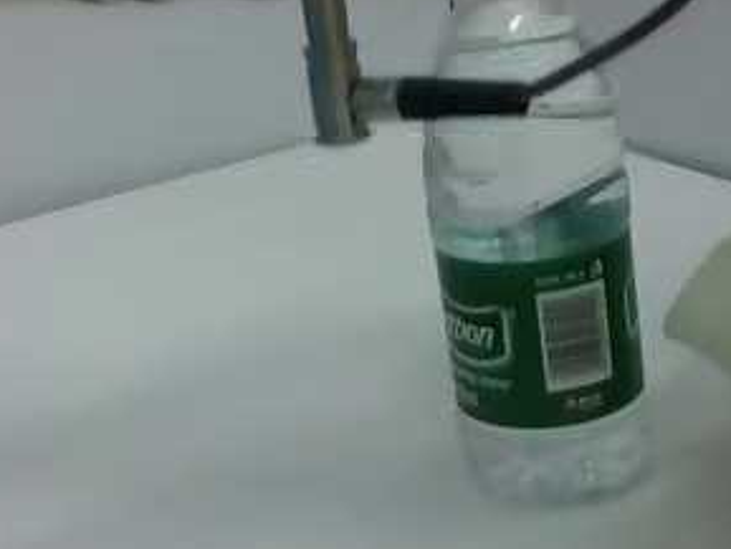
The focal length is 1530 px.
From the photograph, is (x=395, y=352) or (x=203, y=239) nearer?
(x=395, y=352)

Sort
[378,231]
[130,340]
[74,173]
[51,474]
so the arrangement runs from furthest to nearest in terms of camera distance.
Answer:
1. [74,173]
2. [378,231]
3. [130,340]
4. [51,474]

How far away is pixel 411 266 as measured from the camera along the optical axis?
27.02 inches

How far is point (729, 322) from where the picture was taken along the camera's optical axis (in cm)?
46.3

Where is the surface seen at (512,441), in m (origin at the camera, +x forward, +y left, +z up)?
(0.454, -0.044, -0.050)

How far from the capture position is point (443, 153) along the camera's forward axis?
1.431 ft

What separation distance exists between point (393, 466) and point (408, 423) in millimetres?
32

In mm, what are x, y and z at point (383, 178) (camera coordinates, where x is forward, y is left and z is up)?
(821, -10, 52)

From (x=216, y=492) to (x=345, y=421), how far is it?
0.198 feet

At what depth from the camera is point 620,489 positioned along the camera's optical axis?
0.464 metres

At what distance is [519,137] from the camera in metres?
0.425

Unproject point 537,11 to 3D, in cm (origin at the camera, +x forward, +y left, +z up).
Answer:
(42.5, -4.8, 7.3)

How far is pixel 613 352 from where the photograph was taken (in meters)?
0.446

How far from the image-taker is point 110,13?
0.845m

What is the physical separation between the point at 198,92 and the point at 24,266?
16.8 centimetres

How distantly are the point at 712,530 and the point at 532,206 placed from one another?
0.107 meters

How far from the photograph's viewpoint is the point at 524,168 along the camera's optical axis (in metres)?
0.426

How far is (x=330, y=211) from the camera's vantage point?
78.1 centimetres

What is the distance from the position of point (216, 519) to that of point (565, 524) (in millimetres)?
113

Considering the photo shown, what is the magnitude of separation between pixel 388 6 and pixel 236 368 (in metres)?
0.374

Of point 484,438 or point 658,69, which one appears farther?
point 658,69

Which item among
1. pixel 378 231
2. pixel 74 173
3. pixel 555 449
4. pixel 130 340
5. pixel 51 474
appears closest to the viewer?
pixel 555 449
